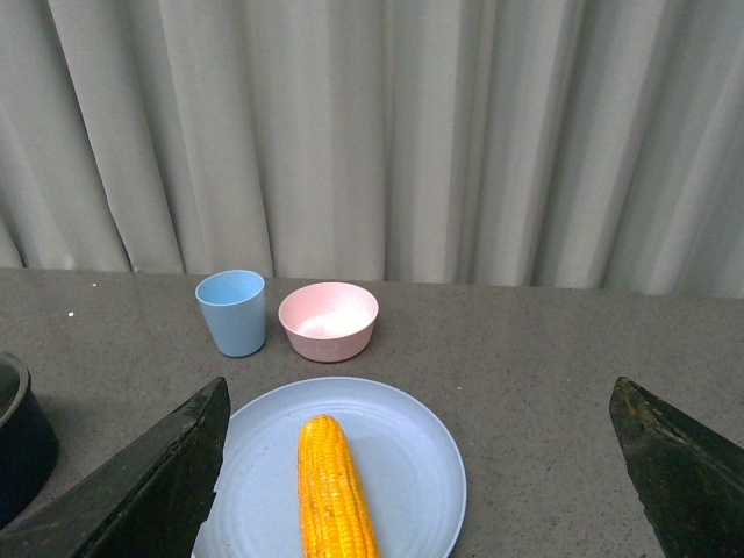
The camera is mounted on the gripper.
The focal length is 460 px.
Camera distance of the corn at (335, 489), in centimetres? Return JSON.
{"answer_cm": 34.1}
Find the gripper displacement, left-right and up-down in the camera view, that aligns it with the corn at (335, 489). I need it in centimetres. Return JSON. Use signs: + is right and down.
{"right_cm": -3.6, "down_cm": 23.3}
